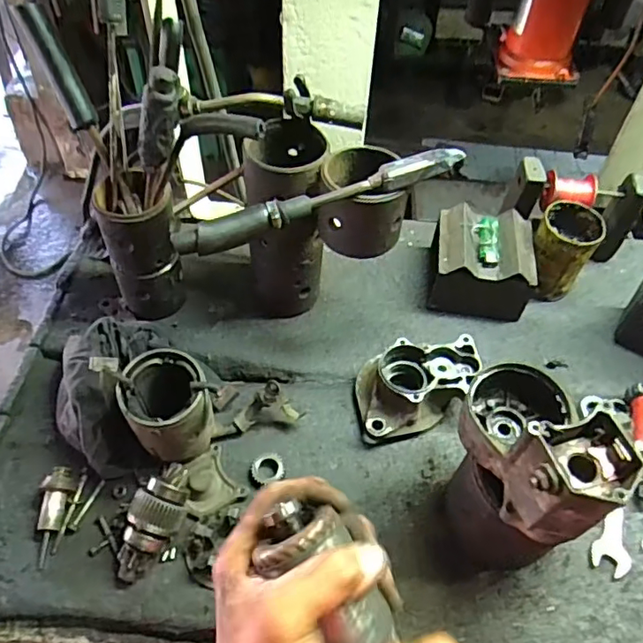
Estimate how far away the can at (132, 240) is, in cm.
65.2
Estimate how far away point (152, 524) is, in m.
0.523
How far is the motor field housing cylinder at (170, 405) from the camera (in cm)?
57.4
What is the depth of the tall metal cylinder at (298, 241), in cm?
66.1
